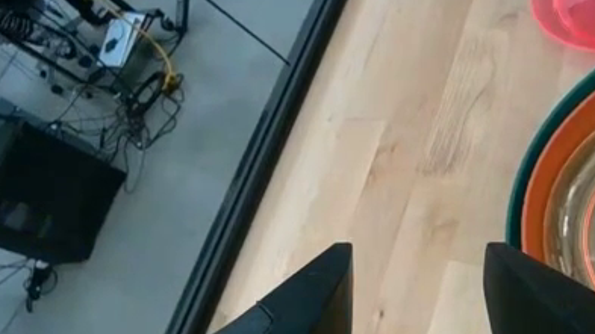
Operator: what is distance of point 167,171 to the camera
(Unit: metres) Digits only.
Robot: 2.61
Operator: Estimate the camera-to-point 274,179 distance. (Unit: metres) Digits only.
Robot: 0.49
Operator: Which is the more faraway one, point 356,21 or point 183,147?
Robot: point 183,147
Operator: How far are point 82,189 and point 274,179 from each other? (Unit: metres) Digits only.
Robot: 2.41
